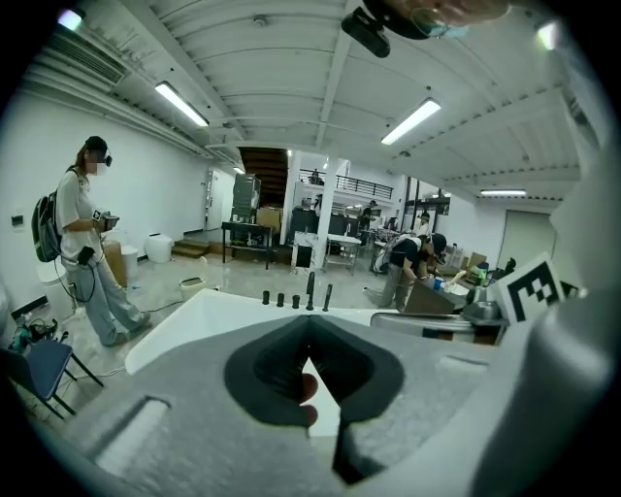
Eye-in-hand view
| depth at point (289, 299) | 203.4 centimeters |
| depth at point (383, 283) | 295.8 centimeters |
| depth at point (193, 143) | 241.0 centimeters |
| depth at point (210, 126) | 223.4 centimeters |
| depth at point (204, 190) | 385.8 centimeters |
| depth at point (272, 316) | 90.0 centimeters |
